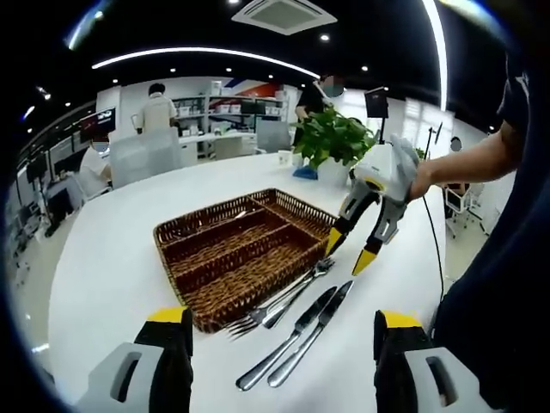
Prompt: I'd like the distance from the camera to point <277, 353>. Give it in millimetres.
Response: Somewhere near 192 mm.

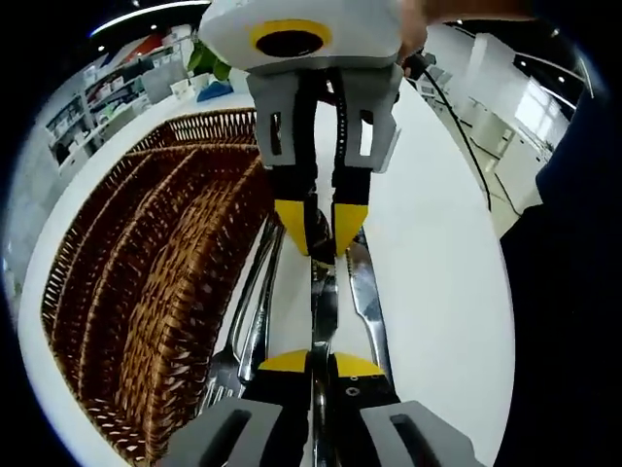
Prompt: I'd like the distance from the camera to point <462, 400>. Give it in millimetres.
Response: Somewhere near 99 mm.

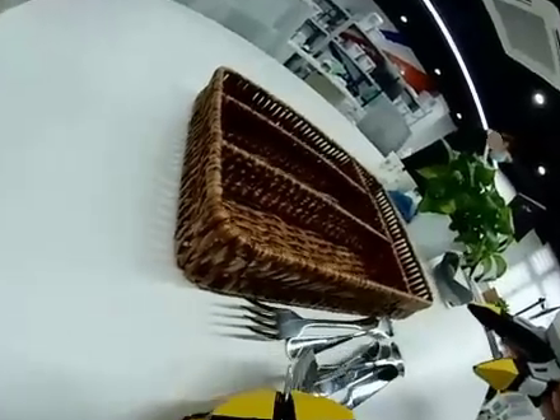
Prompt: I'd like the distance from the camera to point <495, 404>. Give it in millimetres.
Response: Somewhere near 1419 mm.

